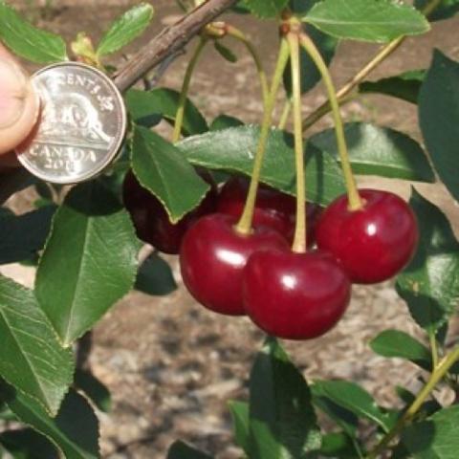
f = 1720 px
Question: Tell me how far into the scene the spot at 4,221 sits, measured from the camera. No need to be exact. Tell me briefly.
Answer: It's 16 inches away.

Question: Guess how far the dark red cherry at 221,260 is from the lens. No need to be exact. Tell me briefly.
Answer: Somewhere near 12 inches.

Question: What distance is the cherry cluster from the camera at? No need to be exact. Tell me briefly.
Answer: Roughly 12 inches.

